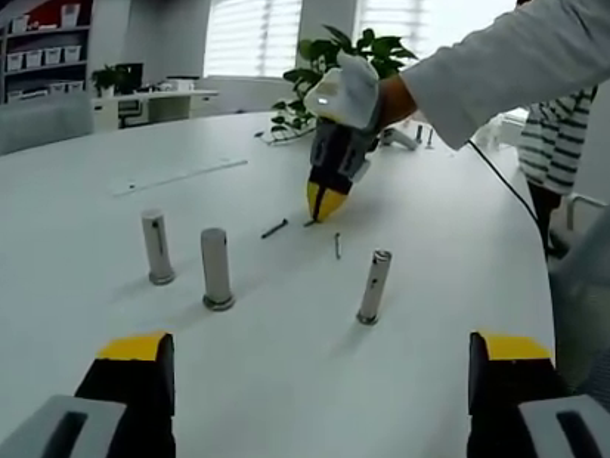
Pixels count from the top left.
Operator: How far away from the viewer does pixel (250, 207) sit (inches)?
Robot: 16.8 in
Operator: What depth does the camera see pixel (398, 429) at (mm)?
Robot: 155 mm
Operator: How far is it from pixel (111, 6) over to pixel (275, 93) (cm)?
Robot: 358.1 cm
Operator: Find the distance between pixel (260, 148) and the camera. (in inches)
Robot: 29.4 in
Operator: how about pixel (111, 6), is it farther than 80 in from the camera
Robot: Yes
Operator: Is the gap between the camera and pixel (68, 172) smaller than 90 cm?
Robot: Yes
